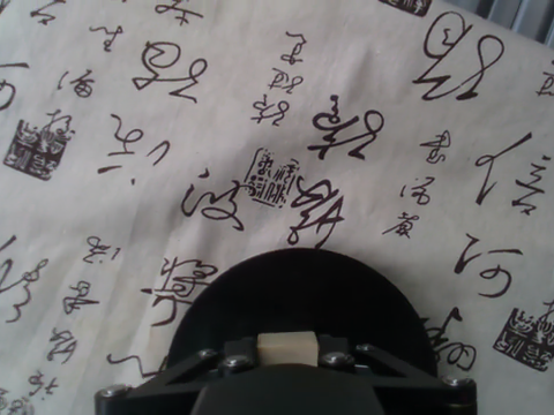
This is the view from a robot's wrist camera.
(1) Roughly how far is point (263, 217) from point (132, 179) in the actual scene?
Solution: About 7.8 cm.
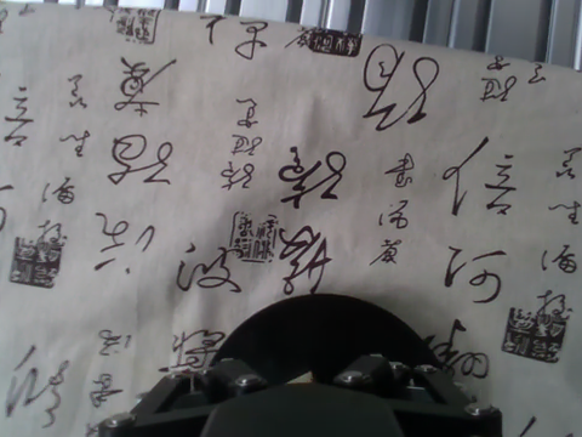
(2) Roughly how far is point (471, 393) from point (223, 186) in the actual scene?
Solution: About 19.4 cm.
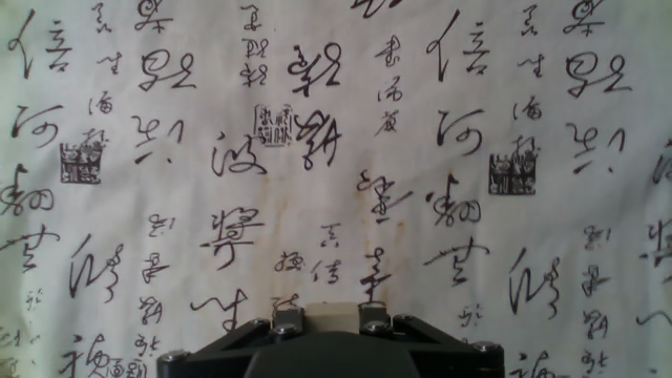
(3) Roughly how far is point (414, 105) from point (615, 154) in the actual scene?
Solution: About 14.1 cm.
